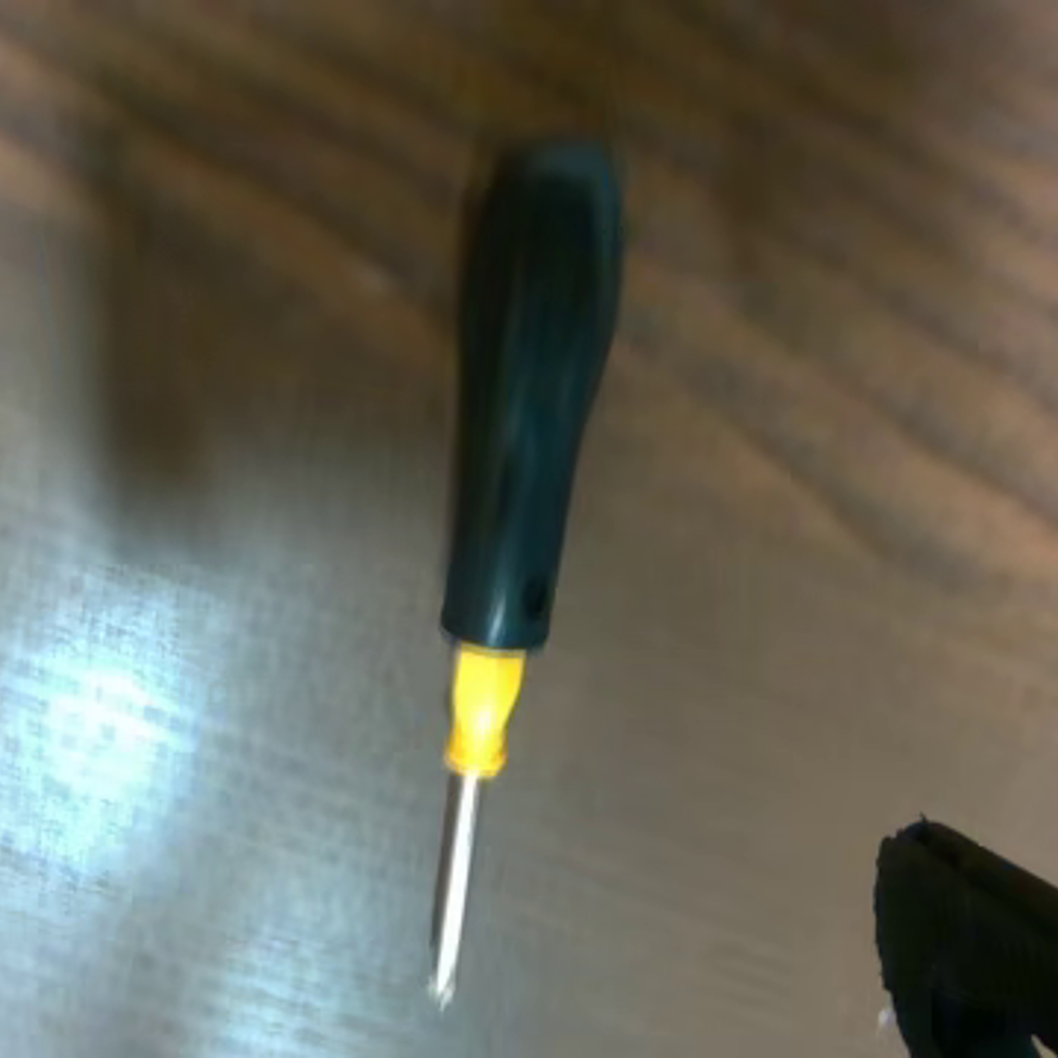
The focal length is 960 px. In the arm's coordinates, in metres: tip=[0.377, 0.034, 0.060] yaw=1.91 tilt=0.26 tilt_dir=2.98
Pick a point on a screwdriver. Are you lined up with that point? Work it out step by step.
Screwdriver: pixel (542, 265)
Where the gripper would land: (364, 632)
Gap right in the picture ≈ 0.024 m
Gap up in the picture ≈ 0.060 m
Picture right, in the arm's axes = (cos(yaw), sin(yaw)) = (cos(1.91), sin(1.91)) = (-0.333, 0.943)
Picture up, in the arm's axes = (-sin(yaw), cos(yaw)) = (-0.943, -0.333)
Move = gap right × picture right + gap up × picture up = 0.024 × (-0.333, 0.943) + 0.060 × (-0.943, -0.333) = (-0.065, 0.003) m
Target = tip + move = (0.377, 0.034) + (-0.065, 0.003) = (0.312, 0.037) m
Distance to move = √((-0.065)² + 0.003²) = 0.065 m
Lined up (within 0.02 m)? 0.065 ≥ 0.02, so no
